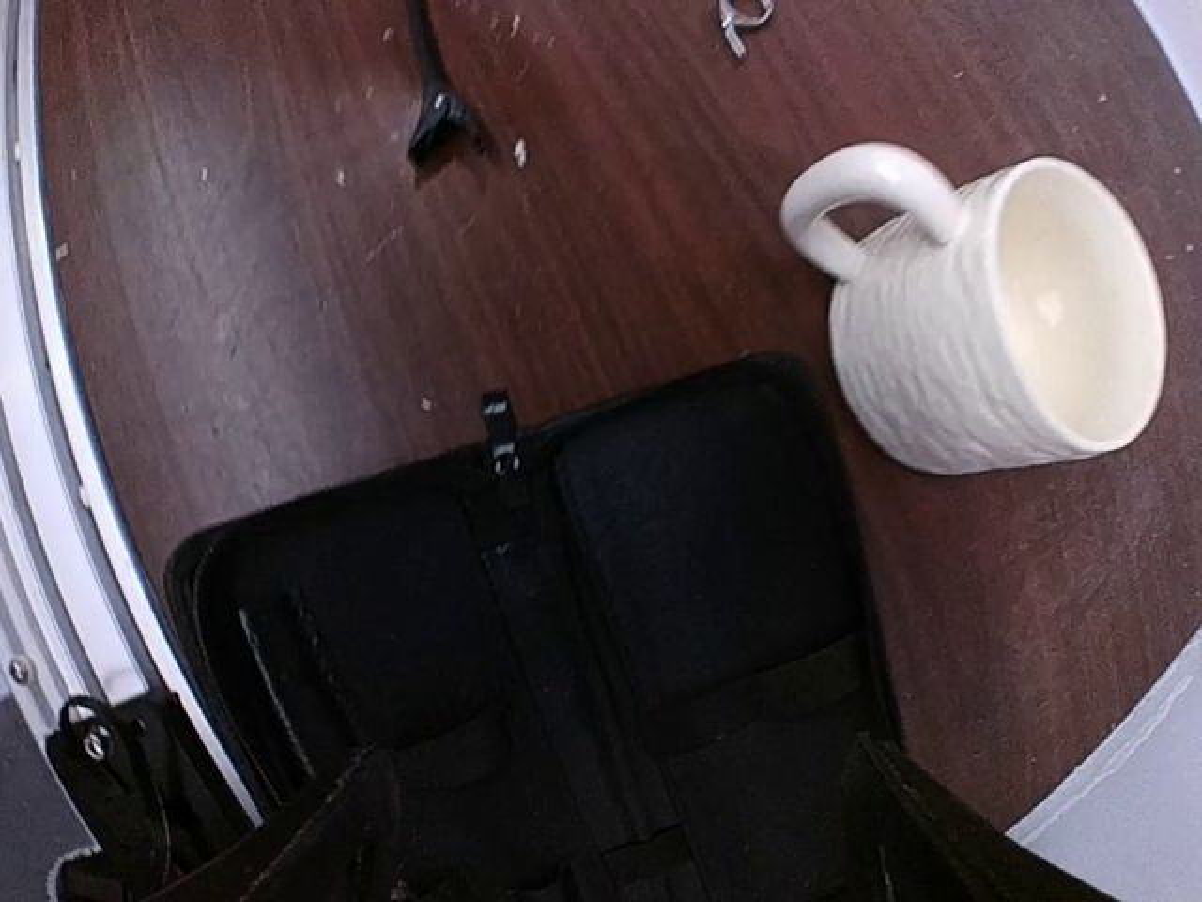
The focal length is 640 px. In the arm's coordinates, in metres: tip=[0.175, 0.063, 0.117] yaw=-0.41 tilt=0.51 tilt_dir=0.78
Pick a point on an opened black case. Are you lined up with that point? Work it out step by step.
Opened black case: pixel (564, 619)
Spot straight below the gripper: (554, 644)
Error right in the image ~ 0.003 m
Error up in the image ~ 0.008 m
Image right, in the arm's axes = (cos(yaw), sin(yaw)) = (cos(-0.41), sin(-0.41)) = (0.917, -0.399)
Image up, in the arm's axes = (-sin(yaw), cos(yaw)) = (0.399, 0.917)
Move = error right * image right + error up * image up = 0.003 * (0.917, -0.399) + 0.008 * (0.399, 0.917) = (0.006, 0.006) m
Target = tip + move = (0.175, 0.063) + (0.006, 0.006) = (0.181, 0.069) m
Length of the move = sqrt(0.006**2 + 0.006**2) = 0.008 m
Lined up (within 0.02 m)? 0.008 < 0.02, so yes
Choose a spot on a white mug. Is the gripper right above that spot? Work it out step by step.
White mug: pixel (994, 311)
Spot straight below the gripper: (554, 644)
Error right in the image ~ 0.109 m
Error up in the image ~ 0.092 m
Image right, in the arm's axes = (cos(yaw), sin(yaw)) = (cos(-0.41), sin(-0.41)) = (0.917, -0.399)
Image up, in the arm's axes = (-sin(yaw), cos(yaw)) = (0.399, 0.917)
Move = error right * image right + error up * image up = 0.109 * (0.917, -0.399) + 0.092 * (0.399, 0.917) = (0.137, 0.041) m
Target = tip + move = (0.175, 0.063) + (0.137, 0.041) = (0.312, 0.104) m
Length of the move = sqrt(0.137**2 + 0.041**2) = 0.143 m
Lined up (within 0.02 m)? 0.143 >= 0.02, so no
